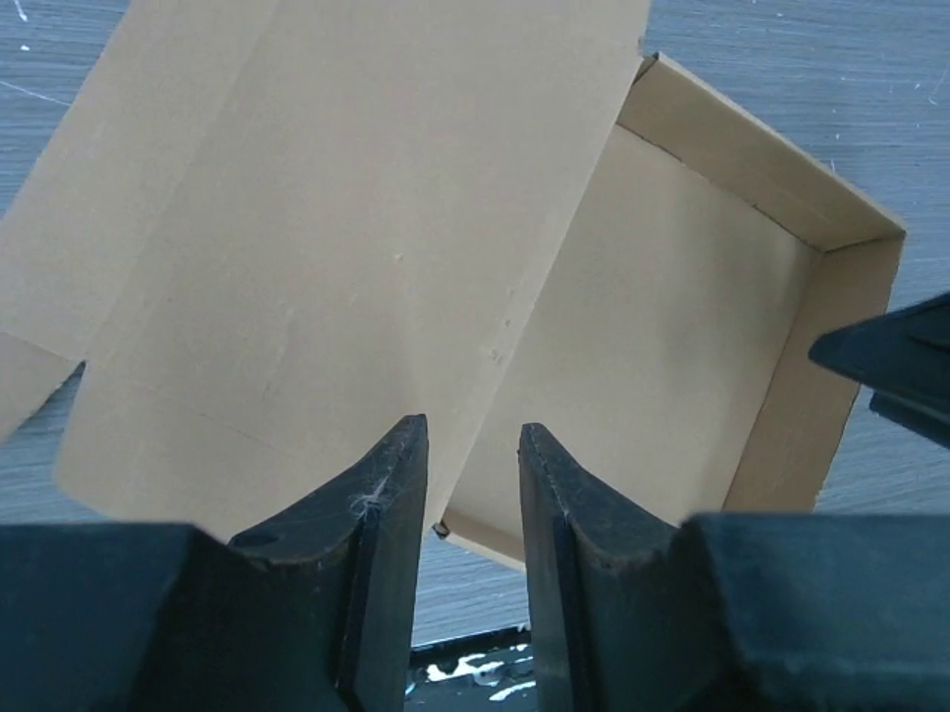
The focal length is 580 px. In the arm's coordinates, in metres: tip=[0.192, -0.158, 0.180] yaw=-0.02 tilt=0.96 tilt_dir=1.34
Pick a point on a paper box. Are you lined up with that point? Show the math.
Paper box: pixel (717, 251)
Where the gripper would land if it went straight down: (393, 406)
Gap right in the picture ≈ 0.212 m
Gap up in the picture ≈ 0.098 m
Picture right, in the arm's axes = (cos(yaw), sin(yaw)) = (cos(-0.02), sin(-0.02)) = (1.000, -0.020)
Picture up, in the arm's axes = (-sin(yaw), cos(yaw)) = (0.020, 1.000)
Move = gap right · picture right + gap up · picture up = 0.212 · (1.000, -0.020) + 0.098 · (0.020, 1.000) = (0.214, 0.094) m
Goal = tip + move = (0.192, -0.158) + (0.214, 0.094) = (0.406, -0.064) m
Length of the move = √(0.214² + 0.094²) = 0.234 m
Lined up (within 0.02 m)? 0.234 ≥ 0.02, so no
